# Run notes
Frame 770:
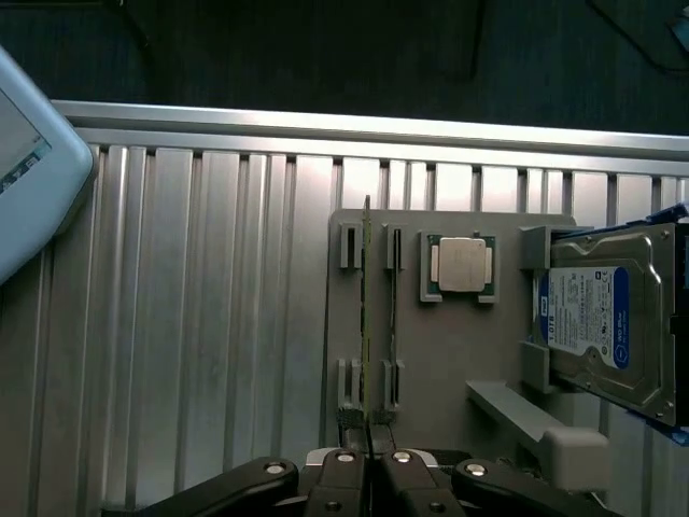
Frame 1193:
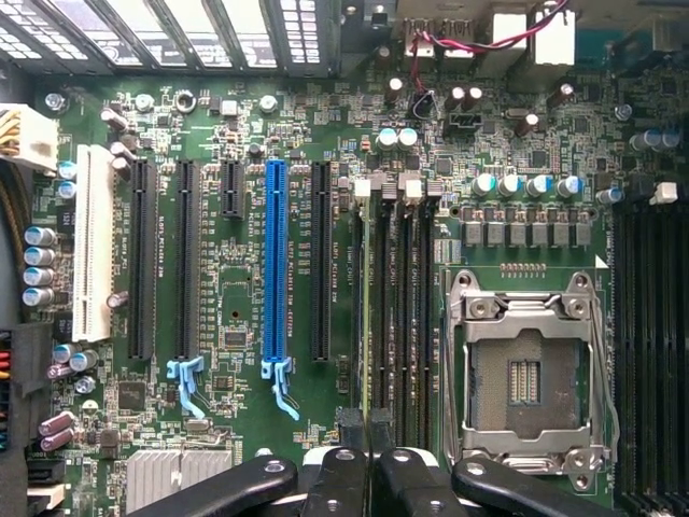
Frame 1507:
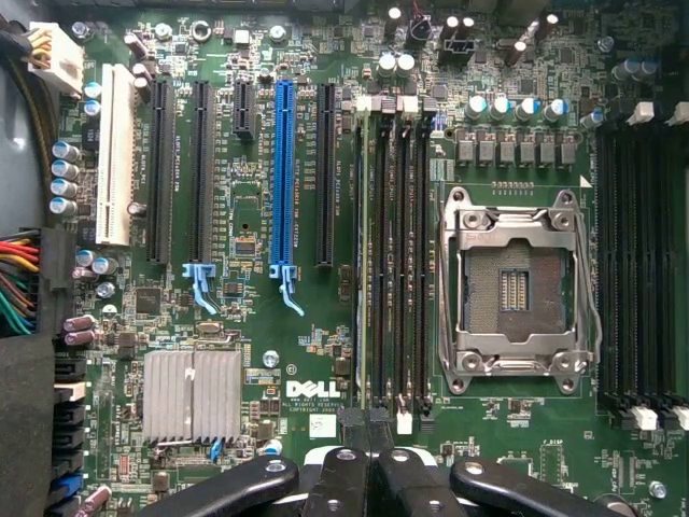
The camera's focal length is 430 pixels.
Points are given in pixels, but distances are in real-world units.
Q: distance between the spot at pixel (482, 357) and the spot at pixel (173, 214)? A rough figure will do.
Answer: Roughly 17 cm.
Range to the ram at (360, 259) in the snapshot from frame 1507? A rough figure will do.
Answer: The camera is 20 cm from the ram at (360, 259) in the snapshot from frame 1507.
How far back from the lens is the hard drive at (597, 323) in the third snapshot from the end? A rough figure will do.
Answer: 26 cm.
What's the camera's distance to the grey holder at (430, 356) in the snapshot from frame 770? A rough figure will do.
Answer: 35 cm.
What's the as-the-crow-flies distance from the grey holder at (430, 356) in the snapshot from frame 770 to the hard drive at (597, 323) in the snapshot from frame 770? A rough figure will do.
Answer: 13 cm or so.
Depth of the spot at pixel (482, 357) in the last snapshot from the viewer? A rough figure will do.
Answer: About 21 cm from the camera.
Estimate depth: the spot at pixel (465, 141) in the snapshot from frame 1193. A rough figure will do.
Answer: Approximately 20 cm.
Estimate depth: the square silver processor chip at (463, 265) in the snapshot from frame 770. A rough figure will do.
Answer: It's about 34 cm away.
